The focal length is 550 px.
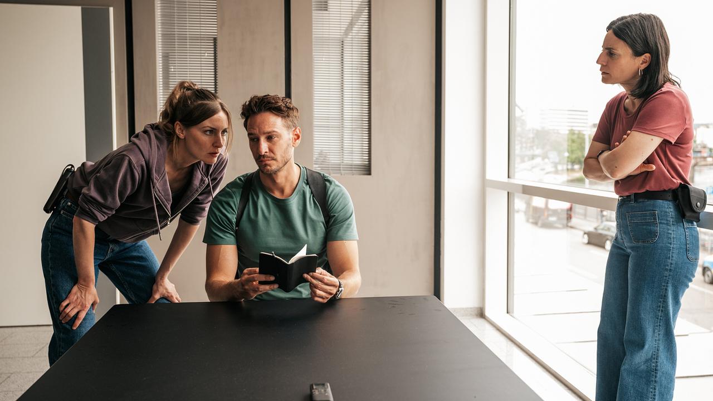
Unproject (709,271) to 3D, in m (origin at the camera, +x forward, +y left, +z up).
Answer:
(2.10, -1.36, -0.27)

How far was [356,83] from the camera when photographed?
13.0ft

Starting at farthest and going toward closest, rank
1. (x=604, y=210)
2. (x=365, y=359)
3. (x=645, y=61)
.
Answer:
1. (x=604, y=210)
2. (x=645, y=61)
3. (x=365, y=359)

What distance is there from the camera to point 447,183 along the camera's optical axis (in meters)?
3.92

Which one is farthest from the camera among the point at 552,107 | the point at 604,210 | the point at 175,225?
the point at 175,225

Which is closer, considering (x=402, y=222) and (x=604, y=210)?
(x=604, y=210)

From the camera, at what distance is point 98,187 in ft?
6.04

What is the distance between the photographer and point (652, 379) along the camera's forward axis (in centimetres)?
180

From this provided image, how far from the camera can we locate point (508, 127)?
393 cm

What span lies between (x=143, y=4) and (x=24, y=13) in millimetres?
760

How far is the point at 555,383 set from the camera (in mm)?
2785

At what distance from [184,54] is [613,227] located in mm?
2949

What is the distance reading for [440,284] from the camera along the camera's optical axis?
4.02 m

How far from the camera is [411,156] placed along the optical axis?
13.1ft

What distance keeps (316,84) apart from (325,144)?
43 cm

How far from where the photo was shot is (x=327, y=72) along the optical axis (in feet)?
12.9

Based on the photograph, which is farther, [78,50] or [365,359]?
[78,50]

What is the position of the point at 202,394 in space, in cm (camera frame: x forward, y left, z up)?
(103, 29, -36)

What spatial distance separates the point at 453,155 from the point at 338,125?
860mm

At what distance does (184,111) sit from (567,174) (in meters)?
2.17

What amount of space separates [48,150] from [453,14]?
2936mm

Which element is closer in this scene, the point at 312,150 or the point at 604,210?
the point at 604,210

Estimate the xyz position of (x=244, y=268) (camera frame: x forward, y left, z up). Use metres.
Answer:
(2.03, 0.42, -0.25)
